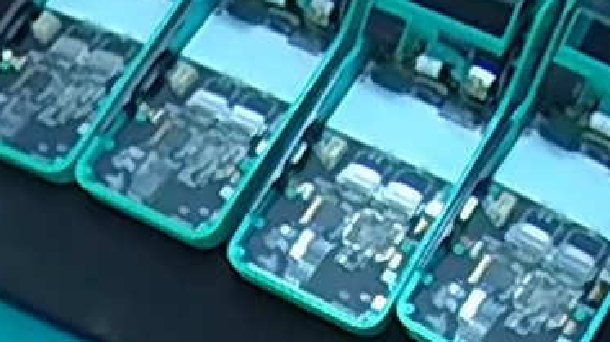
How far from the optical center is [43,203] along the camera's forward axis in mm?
529

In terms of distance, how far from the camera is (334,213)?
49.7 cm

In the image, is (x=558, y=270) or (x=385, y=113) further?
(x=385, y=113)

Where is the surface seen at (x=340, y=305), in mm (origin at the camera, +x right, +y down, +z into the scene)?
(15, 55, 473)

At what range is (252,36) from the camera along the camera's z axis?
0.551m

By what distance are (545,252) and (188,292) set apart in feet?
0.498

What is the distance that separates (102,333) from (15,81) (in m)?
0.142

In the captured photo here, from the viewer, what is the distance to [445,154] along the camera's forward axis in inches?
20.16

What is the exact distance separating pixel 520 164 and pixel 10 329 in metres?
0.230

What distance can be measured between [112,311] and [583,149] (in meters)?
0.217

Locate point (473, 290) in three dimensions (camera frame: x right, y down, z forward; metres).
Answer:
(0.069, 0.049, 0.469)

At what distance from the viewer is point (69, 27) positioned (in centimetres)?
56.5

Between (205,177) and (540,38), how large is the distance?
16.0 centimetres

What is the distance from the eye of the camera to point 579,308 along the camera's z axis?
1.515ft

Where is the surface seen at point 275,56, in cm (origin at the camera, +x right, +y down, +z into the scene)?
(-1.4, -5.4, 54.6)

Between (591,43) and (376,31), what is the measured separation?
0.097m

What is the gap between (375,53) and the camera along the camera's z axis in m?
0.534

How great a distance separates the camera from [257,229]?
494mm

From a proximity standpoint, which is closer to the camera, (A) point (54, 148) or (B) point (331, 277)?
(B) point (331, 277)

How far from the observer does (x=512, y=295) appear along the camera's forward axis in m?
0.468

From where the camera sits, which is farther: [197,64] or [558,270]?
[197,64]
